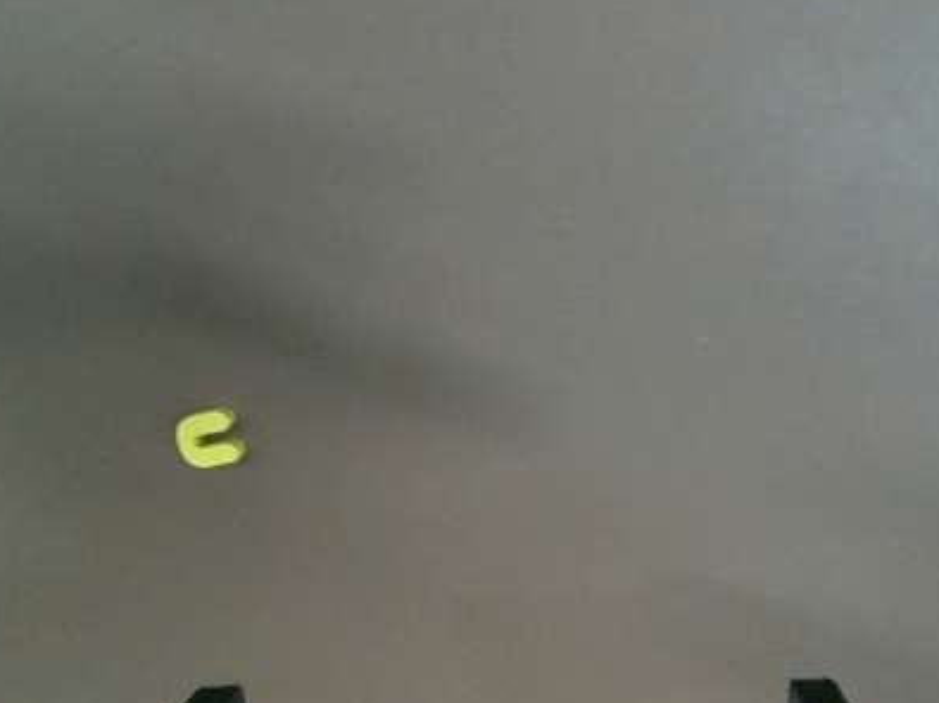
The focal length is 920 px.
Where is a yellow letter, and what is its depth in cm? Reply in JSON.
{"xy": [208, 440], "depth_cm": 39.1}
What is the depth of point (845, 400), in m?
0.385
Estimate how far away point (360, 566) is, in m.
0.407
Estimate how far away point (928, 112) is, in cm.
35.7
